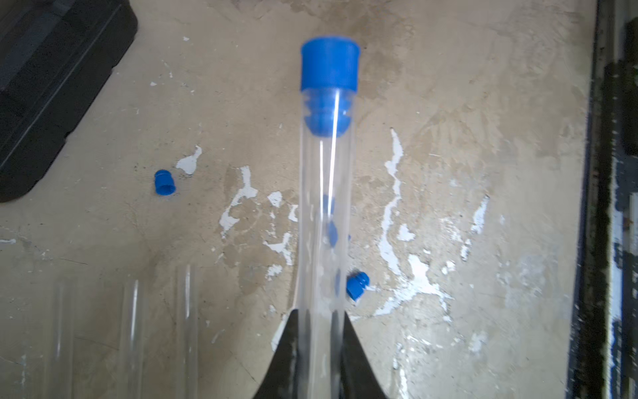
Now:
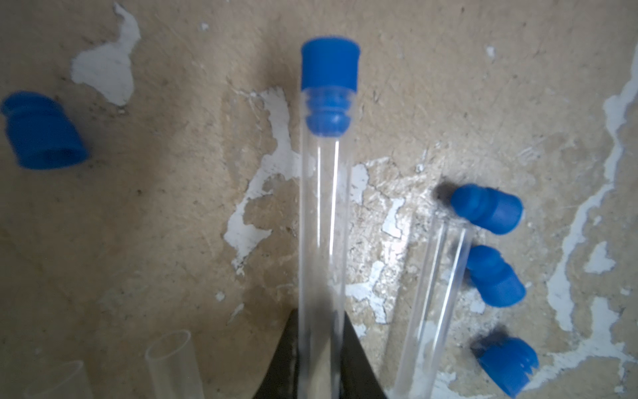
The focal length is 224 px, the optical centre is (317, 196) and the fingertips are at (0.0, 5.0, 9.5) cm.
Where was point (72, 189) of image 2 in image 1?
[165, 203]
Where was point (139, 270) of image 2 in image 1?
[181, 236]
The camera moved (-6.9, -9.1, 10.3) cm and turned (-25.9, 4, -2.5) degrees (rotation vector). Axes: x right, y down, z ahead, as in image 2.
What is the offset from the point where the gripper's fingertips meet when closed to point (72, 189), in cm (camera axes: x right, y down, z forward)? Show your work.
Match in image 1: (165, 203)
Lens distortion: small
With the camera's turn undone = (165, 203) rotated by (25.9, -4, 2.5) degrees = (125, 84)
Shift in y = 84 - 189 = -105 px
Pixels from centre = 84 - 196 = -112 px
Depth = (focal length × move down - pixels from centre × move ahead) / shift = (224 × (-9.1) - (-112) × 10.3) / (-105) = (-2038.4 - (-1153.6)) / (-105) = -884.8 / (-105) = 8.4 cm
Right of the camera = (x - centre x) × depth / focal length = (72 - 317) × 8.4 / 224 = -9.2 cm
Down from the camera = (y - centre y) × depth / focal length = (189 - 196) × 8.4 / 224 = -0.3 cm
From the fingertips = (right, down, depth) - fingertips = (-9.2, -0.3, 8.4) - (0.0, 5.0, 9.5) = (-9.2, -5.3, -1.1) cm
Between the fingers? no
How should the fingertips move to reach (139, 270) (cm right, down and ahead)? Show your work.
Match in image 1: (181, 236)
Lens distortion: small
With the camera's turn undone = (181, 236) rotated by (25.9, -4, 2.5) degrees = (155, 125)
Shift in y = 125 - 270 = -145 px
Pixels from centre = 125 - 196 = -71 px
Depth = (focal length × move down - pixels from centre × move ahead) / shift = (224 × (-9.1) - (-71) × 10.3) / (-145) = (-2038.4 - (-731.3)) / (-145) = -1307.1 / (-145) = 9.0 cm
Right of the camera ≈ -7.2 cm
Down from the camera ≈ 2.8 cm
From the fingertips = (right, down, depth) - fingertips = (-7.2, 2.8, 9.0) - (0.0, 5.0, 9.5) = (-7.2, -2.2, -0.5) cm
Between the fingers? no
